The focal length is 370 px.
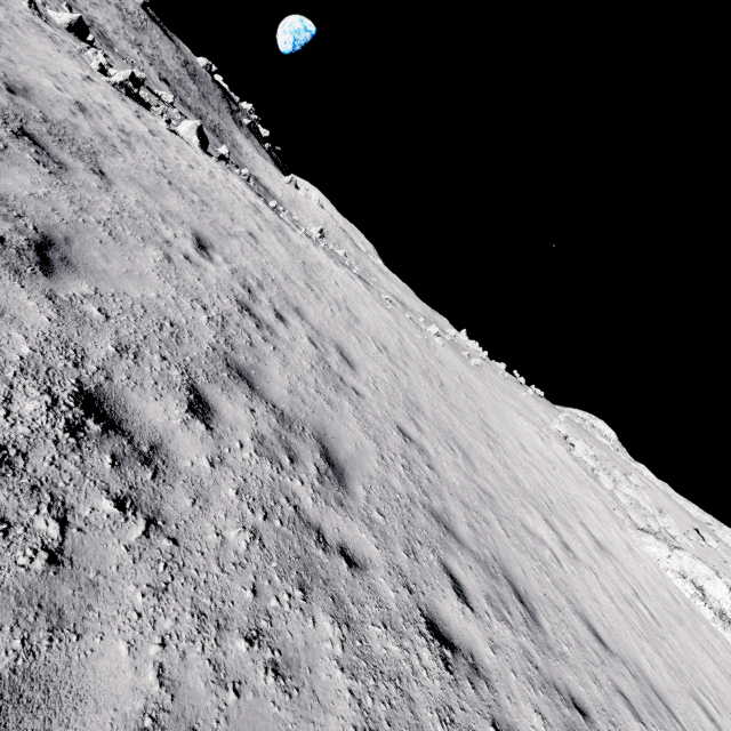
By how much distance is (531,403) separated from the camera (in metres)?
22.2

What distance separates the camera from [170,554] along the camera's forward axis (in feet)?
8.48

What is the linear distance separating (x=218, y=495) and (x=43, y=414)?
144cm

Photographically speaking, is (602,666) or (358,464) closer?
(358,464)

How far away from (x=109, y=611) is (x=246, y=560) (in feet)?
3.41

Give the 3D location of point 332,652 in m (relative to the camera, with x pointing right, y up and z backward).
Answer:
(-0.26, -2.32, -2.95)

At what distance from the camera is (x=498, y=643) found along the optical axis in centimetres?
471

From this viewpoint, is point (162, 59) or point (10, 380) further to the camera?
point (162, 59)

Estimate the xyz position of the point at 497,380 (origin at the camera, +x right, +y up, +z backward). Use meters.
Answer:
(7.80, -0.91, -21.61)

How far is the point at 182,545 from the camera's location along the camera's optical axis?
2.69 metres

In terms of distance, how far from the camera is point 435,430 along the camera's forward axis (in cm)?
964

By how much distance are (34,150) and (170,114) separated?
3473 centimetres

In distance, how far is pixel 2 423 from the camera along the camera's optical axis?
2.41 m

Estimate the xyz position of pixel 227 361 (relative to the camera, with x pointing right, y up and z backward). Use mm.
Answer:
(-1912, 56, -5078)

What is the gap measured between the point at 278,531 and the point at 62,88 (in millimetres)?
12444

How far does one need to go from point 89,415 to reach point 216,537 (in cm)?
141

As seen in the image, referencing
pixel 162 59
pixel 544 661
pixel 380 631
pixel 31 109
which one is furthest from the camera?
pixel 162 59

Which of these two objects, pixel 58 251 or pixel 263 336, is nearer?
pixel 58 251

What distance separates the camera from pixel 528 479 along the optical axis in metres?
12.0

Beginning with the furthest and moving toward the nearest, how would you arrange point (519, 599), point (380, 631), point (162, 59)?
point (162, 59)
point (519, 599)
point (380, 631)

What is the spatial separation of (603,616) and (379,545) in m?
7.18

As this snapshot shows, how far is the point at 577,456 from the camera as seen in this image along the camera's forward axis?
59.9 feet

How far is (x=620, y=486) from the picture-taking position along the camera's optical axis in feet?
61.0
